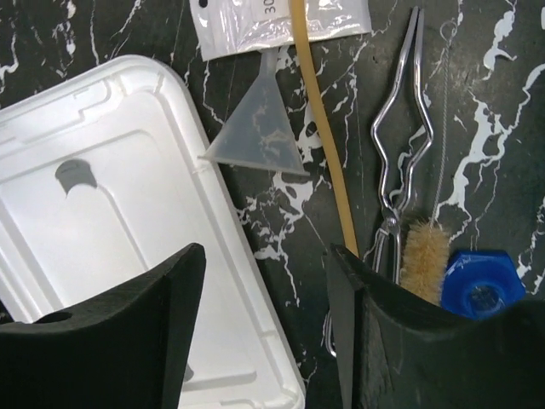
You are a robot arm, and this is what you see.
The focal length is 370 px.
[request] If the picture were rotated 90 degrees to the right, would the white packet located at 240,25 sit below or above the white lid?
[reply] Below.
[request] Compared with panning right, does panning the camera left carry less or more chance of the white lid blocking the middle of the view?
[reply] More.
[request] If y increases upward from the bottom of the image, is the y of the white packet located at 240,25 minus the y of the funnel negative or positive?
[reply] Positive.
